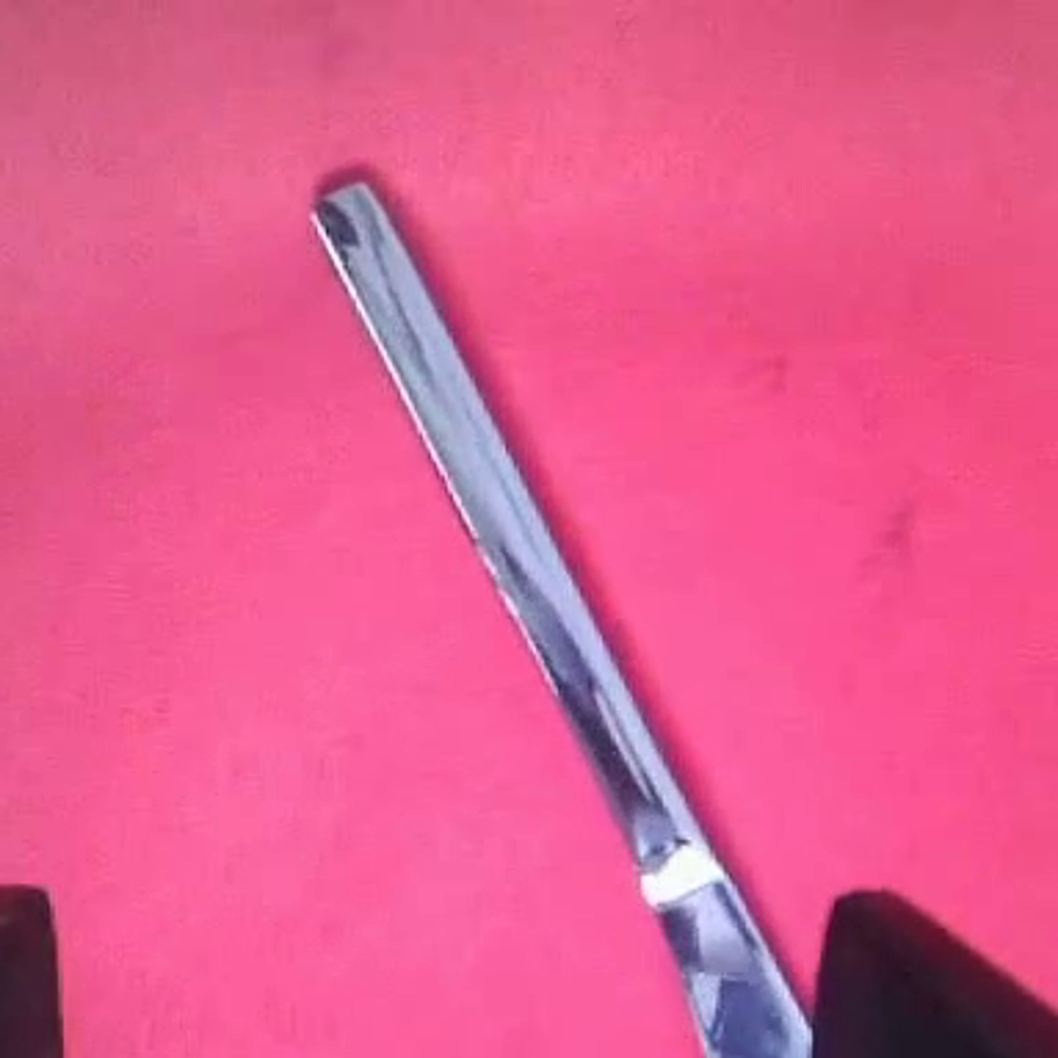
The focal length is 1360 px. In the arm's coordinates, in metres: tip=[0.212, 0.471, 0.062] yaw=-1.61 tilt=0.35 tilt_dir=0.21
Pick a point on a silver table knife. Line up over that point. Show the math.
Silver table knife: at (749, 1015)
Spot straight below the gripper: (464, 825)
Gap right in the picture ≈ 0.040 m
Gap up in the picture ≈ -0.024 m
Picture right, in the arm's axes = (cos(yaw), sin(yaw)) = (cos(-1.61), sin(-1.61)) = (-0.039, -0.999)
Picture up, in the arm's axes = (-sin(yaw), cos(yaw)) = (0.999, -0.039)
Move = gap right × picture right + gap up × picture up = 0.040 × (-0.039, -0.999) + (-0.024) × (0.999, -0.039) = (-0.026, -0.039) m
Target = tip + move = (0.212, 0.471) + (-0.026, -0.039) = (0.186, 0.432) m
Length of the move = √((-0.026)² + (-0.039)²) = 0.047 m
Lined up already (within 0.02 m)? 0.047 ≥ 0.02, so no
